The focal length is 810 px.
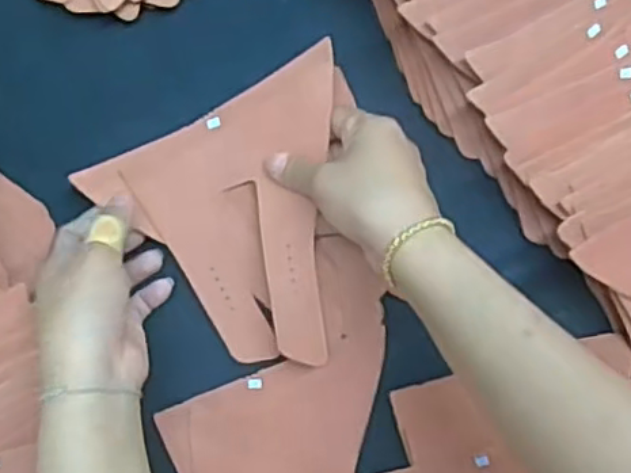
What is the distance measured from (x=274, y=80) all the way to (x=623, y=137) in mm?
205

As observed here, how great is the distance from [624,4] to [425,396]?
26.0cm

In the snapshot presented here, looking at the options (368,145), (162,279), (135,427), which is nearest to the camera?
(135,427)

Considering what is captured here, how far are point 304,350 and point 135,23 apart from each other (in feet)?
0.76

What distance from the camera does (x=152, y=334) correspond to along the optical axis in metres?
0.51

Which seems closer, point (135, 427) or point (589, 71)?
point (135, 427)

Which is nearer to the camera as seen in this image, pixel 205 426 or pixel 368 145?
pixel 368 145

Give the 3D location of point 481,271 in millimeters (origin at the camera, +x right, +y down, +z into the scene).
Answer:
(79, 17, 399)

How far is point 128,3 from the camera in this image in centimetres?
49.0

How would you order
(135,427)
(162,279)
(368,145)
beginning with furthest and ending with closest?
(162,279)
(368,145)
(135,427)

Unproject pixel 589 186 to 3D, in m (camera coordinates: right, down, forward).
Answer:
(0.155, -0.029, 0.475)

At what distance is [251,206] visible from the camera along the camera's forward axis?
0.51m

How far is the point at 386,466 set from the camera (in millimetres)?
513

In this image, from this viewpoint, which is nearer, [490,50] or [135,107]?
[490,50]

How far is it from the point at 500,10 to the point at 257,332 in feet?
0.79

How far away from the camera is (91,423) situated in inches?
15.11

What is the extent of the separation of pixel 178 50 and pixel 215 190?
0.09 metres

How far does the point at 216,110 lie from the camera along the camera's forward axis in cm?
50.4

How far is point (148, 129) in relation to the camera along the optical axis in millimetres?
514

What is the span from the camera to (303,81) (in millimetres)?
493

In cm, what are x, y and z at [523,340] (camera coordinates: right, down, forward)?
(9.4, 4.8, 38.4)

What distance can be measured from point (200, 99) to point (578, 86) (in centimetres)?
22.7

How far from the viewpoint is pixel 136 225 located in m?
0.50
